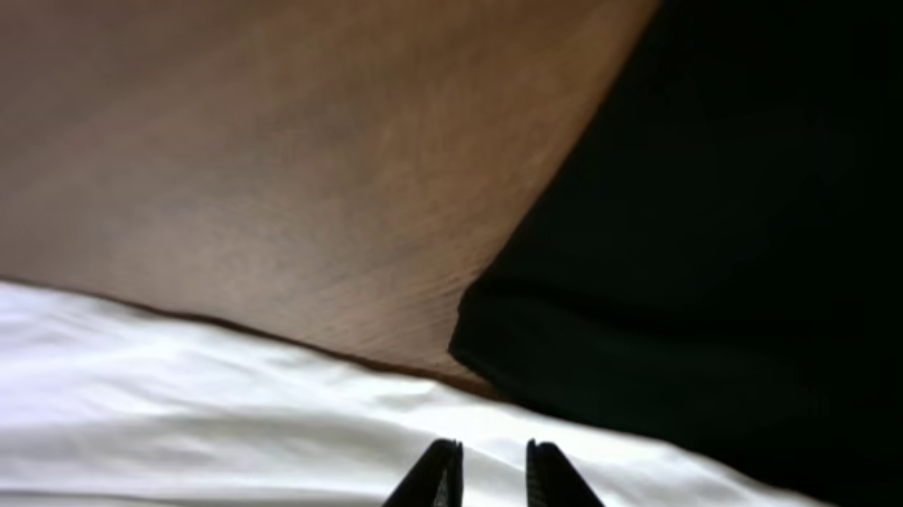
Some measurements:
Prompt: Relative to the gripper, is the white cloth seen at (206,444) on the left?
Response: yes

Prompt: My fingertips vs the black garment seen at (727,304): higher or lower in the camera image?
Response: lower

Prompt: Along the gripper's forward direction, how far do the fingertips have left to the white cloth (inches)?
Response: 3.8

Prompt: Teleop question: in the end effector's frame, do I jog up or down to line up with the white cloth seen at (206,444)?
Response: down

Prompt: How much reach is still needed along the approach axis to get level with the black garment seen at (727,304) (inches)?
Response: 3.2

